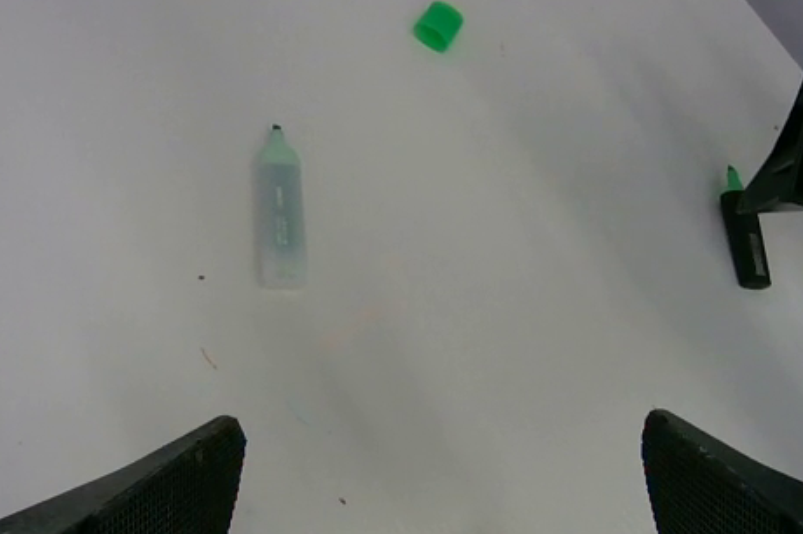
In gripper-forward terms, how far away is the green cap located at (437, 30) from the tips? A rough figure will do.
Answer: approx. 38 centimeters
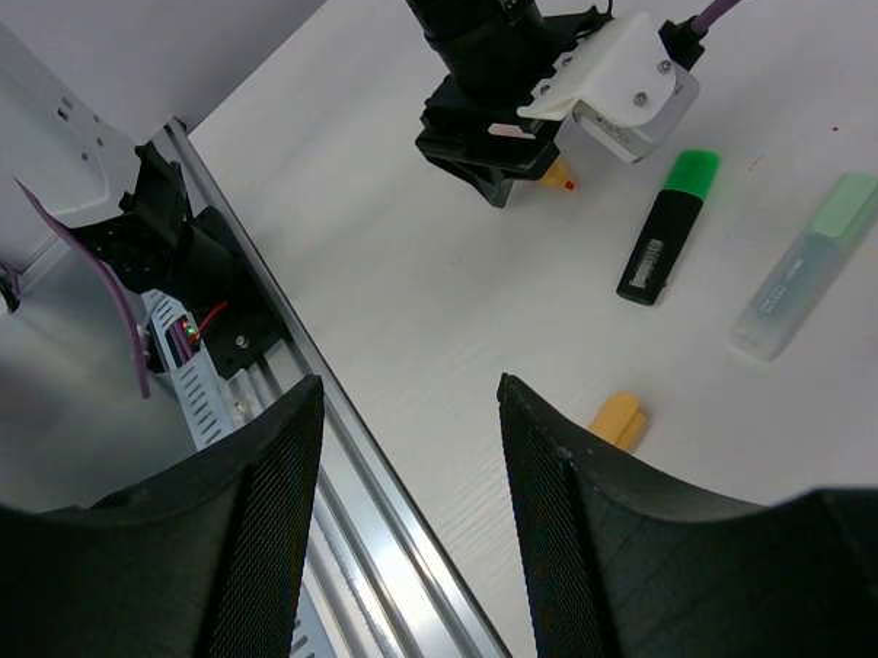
In gripper-forward terms, how far away is the pale green translucent marker located at (848, 213) from the tips? A rough figure will do.
Answer: approx. 15 centimeters
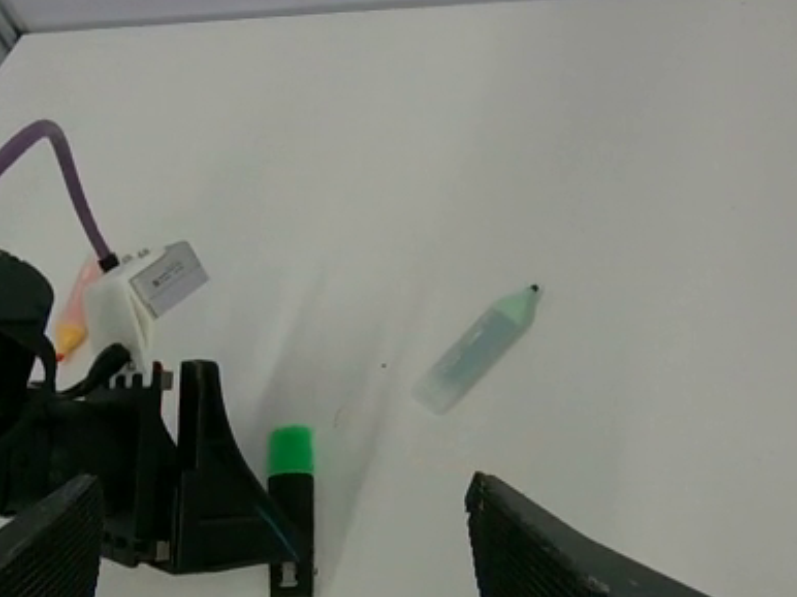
In gripper-forward terms, how far away is the green cap located at (292, 443) from the tips? A rough figure will do.
Answer: approx. 21 centimeters
